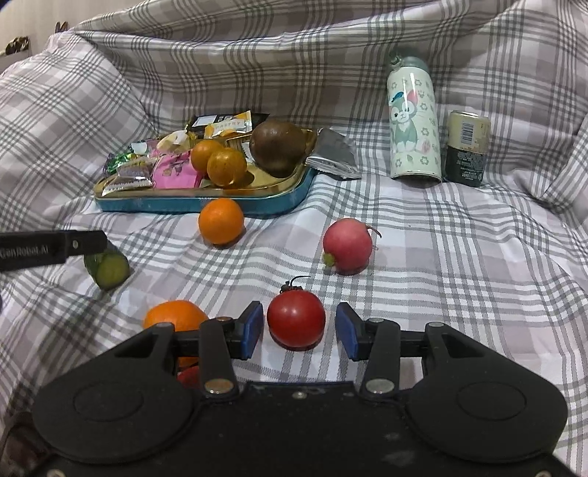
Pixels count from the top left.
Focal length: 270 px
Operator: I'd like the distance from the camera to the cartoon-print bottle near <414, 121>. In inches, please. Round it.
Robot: 11
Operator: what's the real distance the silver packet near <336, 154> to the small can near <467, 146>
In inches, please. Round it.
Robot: 6
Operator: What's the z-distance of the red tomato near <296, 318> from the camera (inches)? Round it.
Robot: 6
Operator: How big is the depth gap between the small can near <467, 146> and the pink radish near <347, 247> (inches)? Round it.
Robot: 3
